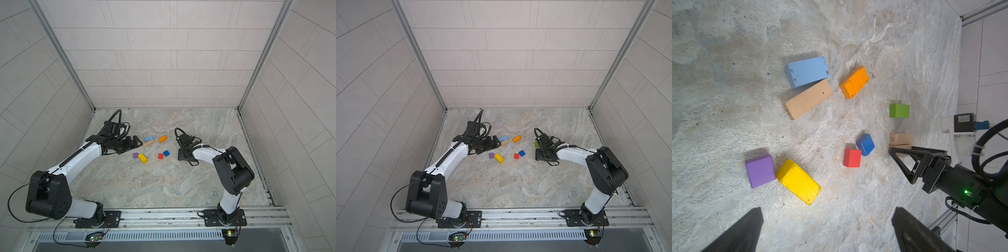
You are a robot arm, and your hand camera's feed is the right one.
> Point (805, 81) is how far from the camera?
19.7 centimetres
> What is the depth value of the blue cube near (865, 144)?
27.2 centimetres
> Tell me: the yellow brick near (798, 181) or the red cube near (852, 158), which is nearer the camera?
the yellow brick
